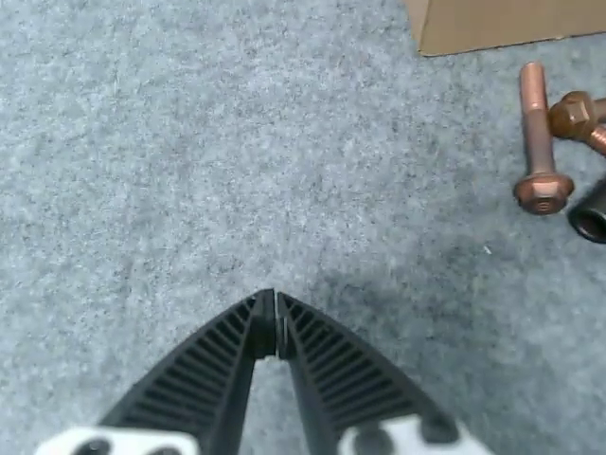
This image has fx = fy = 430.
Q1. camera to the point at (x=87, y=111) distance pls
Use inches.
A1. 8.6

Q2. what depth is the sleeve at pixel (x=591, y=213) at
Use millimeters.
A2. 161

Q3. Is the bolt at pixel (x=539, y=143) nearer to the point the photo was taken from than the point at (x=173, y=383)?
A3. no

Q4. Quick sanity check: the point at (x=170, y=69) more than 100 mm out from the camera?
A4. yes

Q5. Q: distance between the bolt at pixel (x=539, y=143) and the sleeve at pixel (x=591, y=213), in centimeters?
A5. 3.5

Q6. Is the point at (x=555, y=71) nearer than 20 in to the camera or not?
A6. yes

